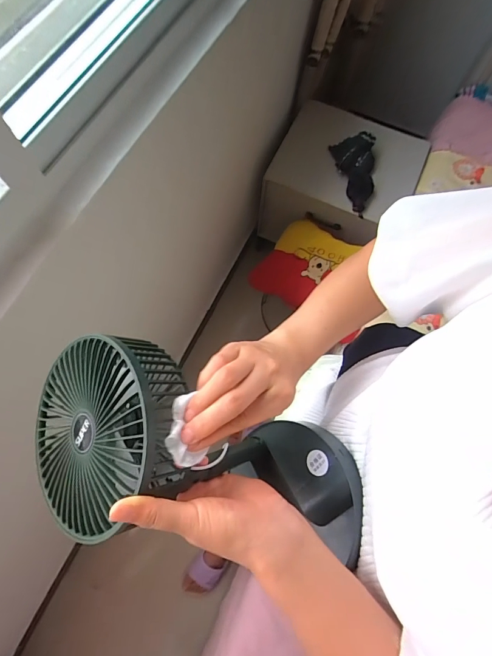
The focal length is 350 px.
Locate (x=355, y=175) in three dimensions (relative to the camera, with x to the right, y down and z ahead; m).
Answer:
(0.353, -0.491, 1.143)

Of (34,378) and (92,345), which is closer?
(92,345)

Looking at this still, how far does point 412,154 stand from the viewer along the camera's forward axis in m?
1.215

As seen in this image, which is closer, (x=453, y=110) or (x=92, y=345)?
(x=92, y=345)

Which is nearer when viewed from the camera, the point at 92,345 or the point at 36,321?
the point at 92,345

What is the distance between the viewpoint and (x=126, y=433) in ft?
0.988

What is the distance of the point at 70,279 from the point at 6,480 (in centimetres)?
65.0

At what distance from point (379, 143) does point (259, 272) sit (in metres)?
0.595

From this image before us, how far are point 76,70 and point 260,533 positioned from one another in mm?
836

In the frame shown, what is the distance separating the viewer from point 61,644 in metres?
1.096

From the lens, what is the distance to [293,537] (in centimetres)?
27.2

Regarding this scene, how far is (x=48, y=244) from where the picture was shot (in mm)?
567

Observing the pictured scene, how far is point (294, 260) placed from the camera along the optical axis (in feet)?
3.760

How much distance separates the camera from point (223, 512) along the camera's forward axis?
0.848 ft

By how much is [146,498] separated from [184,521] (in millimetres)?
32

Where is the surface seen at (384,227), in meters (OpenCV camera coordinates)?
(0.153, -0.111, 0.391)

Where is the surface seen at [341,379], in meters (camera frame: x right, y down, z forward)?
(0.117, 0.063, 0.432)

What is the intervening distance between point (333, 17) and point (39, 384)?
148.8 cm

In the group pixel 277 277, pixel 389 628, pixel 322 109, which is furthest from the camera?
pixel 322 109

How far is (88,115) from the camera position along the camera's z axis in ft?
1.724

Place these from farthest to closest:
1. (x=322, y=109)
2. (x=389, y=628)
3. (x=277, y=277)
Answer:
(x=322, y=109), (x=277, y=277), (x=389, y=628)

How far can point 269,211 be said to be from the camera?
1.193 meters

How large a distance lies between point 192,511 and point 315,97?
1470mm
